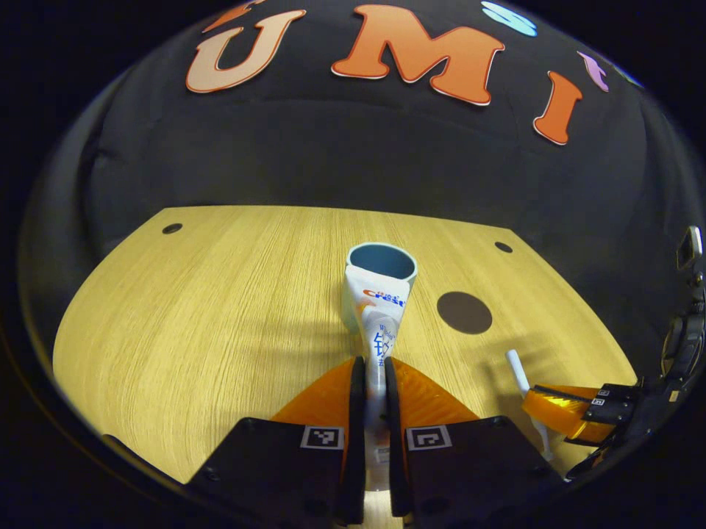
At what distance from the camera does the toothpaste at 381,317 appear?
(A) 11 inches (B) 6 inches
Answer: B
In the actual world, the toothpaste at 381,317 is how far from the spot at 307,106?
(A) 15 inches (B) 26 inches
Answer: A
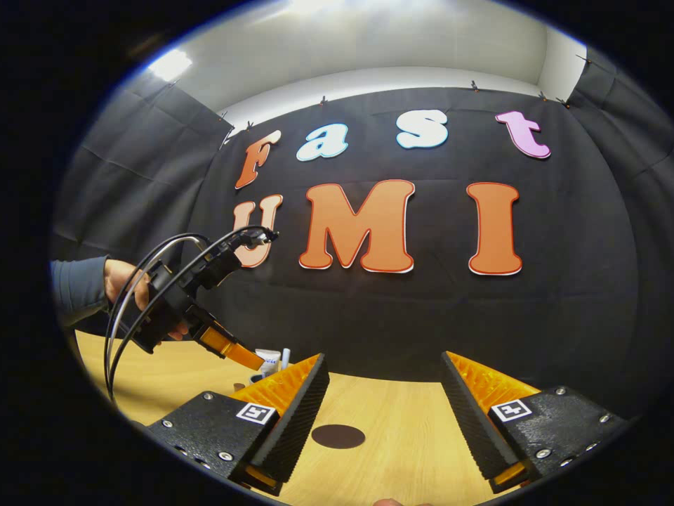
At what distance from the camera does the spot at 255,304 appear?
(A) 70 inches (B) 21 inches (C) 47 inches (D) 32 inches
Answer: D
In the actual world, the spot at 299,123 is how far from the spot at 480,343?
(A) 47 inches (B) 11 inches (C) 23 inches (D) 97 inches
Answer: A
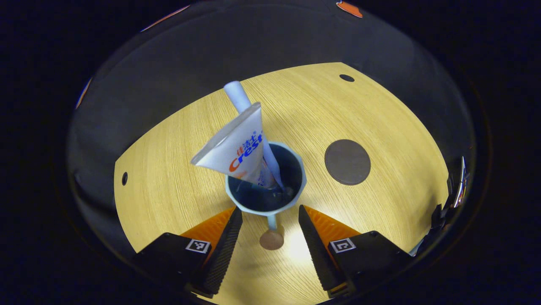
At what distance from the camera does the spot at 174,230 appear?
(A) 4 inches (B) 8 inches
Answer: B
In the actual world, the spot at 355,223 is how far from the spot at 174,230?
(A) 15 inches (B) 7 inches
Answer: A
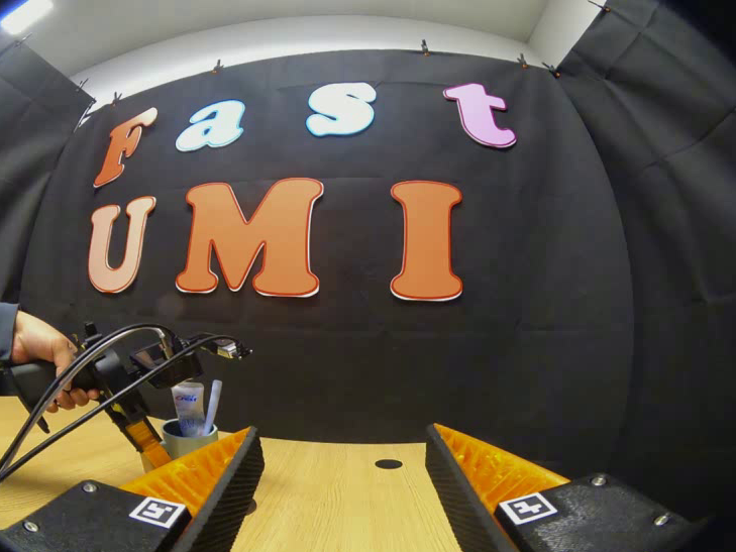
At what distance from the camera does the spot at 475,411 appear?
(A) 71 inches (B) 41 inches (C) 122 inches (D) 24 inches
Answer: D
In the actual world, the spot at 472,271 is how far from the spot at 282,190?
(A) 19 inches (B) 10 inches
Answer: A
